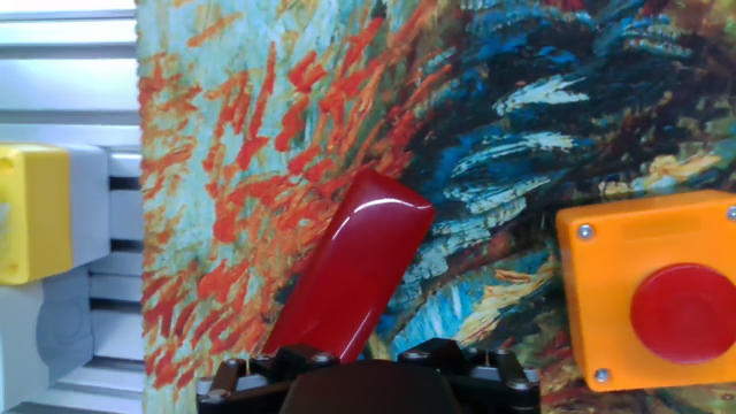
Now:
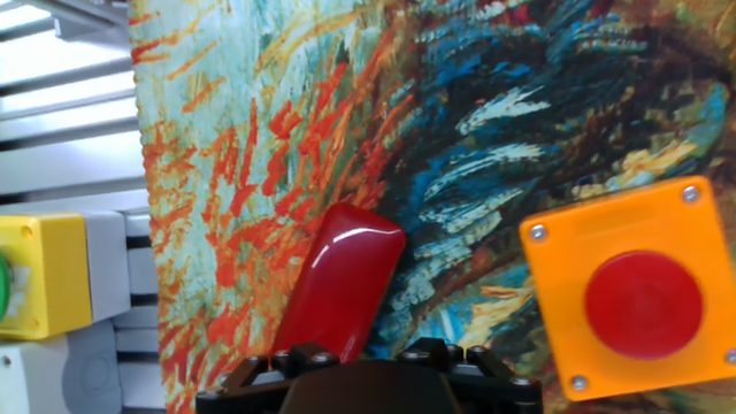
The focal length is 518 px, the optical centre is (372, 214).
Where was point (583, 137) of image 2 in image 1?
[617, 135]
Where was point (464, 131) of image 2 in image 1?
[500, 112]
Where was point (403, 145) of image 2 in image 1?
[434, 116]
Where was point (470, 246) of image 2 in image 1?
[491, 229]
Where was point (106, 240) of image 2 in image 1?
[88, 179]
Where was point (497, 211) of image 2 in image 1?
[523, 197]
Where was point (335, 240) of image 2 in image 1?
[359, 209]
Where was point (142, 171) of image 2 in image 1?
[132, 106]
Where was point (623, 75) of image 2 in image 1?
[664, 79]
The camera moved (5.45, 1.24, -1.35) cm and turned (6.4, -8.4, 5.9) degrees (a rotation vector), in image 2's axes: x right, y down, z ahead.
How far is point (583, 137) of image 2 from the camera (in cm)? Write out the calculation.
In image 1: (617, 135)
Lens distortion: small
With the camera's turn undone = (617, 135) rotated by (-6.4, 8.4, -5.9) degrees = (706, 159)
Shift in x = 706 - 583 = 123 px
Pixels from centre = 706 - 372 = 334 px
Depth = (focal length × move right - pixels from centre × move ahead) / shift = (518 × 5.45 - 334 × (-1.35)) / 123 = (2823.1 - (-450.9)) / 123 = 3274 / 123 = 26.6 cm
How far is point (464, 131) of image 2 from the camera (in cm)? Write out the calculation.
In image 1: (500, 112)
Lens distortion: small
With the camera's turn undone = (500, 112) rotated by (-6.4, 8.4, -5.9) degrees = (572, 151)
Shift in x = 572 - 464 = 108 px
Pixels from centre = 572 - 372 = 200 px
Depth = (focal length × move right - pixels from centre × move ahead) / shift = (518 × 5.45 - 200 × (-1.35)) / 108 = (2823.1 - (-270)) / 108 = 3093.1 / 108 = 28.6 cm
